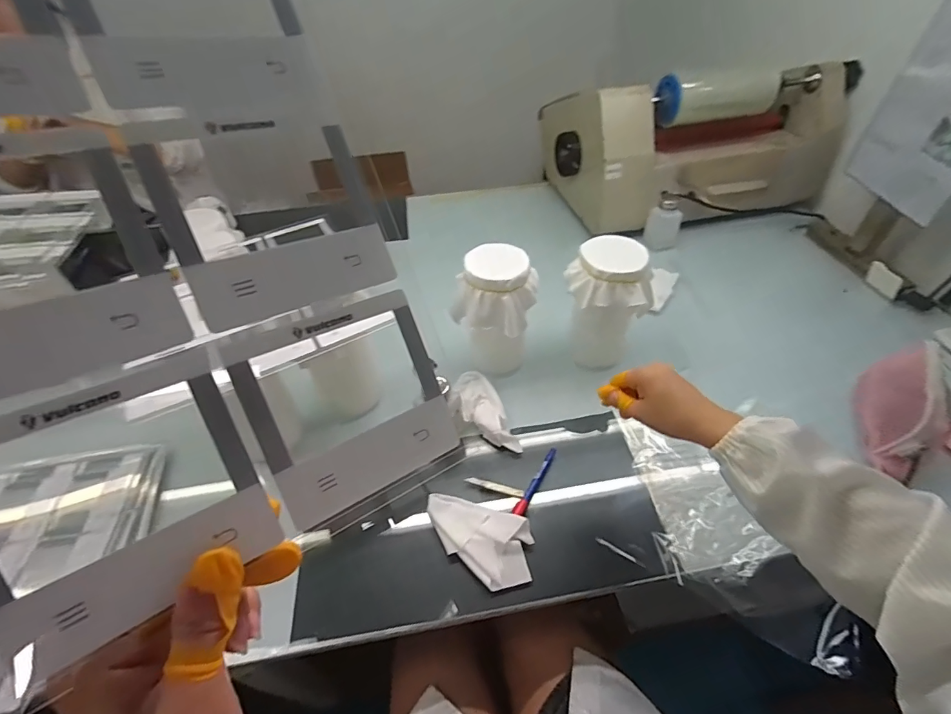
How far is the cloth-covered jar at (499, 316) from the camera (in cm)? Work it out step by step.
Edges: (514, 245), (485, 373)
Actual size ~ 21.4 cm
Apparent size = sqrt((514 - 485)**2 + (373 - 245)**2) = 131 px
Focal length ~ 440 px
Depth = focal length * actual size / apparent size = 440 * 21.4 / 131 = 71.9 cm
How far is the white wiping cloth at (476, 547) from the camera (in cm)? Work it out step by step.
Edges: (427, 511), (534, 542)
Actual size ~ 14.3 cm
Apparent size = sqrt((534 - 427)**2 + (542 - 511)**2) = 111 px
Depth = focal length * actual size / apparent size = 440 * 14.3 / 111 = 56.7 cm
